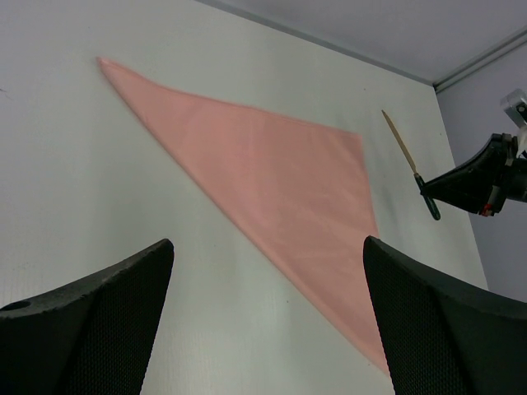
how much distance between gripper fingers and the pink fabric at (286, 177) Answer: ~38.4 cm.
